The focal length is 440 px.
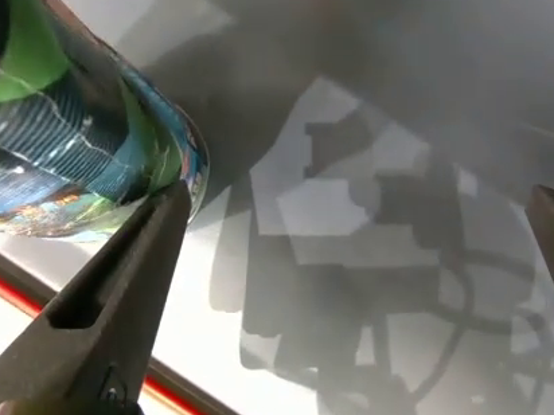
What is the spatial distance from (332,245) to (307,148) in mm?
47

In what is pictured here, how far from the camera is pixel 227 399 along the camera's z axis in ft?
0.61

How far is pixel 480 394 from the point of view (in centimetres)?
18.4

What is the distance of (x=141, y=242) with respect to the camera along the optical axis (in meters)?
0.10

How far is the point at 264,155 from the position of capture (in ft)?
0.68

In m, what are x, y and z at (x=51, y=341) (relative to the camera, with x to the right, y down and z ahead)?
(-0.036, 0.021, 0.074)

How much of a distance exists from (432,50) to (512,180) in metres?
0.08

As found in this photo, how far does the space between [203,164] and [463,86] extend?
13.2 centimetres

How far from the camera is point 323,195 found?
7.98 inches

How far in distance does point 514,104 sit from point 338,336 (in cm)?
14.3

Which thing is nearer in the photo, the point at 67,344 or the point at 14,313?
the point at 67,344

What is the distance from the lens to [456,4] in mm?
216

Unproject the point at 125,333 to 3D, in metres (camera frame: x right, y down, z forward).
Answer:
(-0.028, 0.024, 0.085)

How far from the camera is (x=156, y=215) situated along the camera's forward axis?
105mm

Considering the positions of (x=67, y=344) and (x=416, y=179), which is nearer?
(x=67, y=344)

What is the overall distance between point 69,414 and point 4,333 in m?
0.14

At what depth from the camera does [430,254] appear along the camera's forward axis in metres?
0.20

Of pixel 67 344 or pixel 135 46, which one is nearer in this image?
pixel 67 344

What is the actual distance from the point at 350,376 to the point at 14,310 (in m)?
0.14

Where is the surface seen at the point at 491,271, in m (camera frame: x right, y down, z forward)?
(0.099, 0.030, 0.193)

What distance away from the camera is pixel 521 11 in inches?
8.42
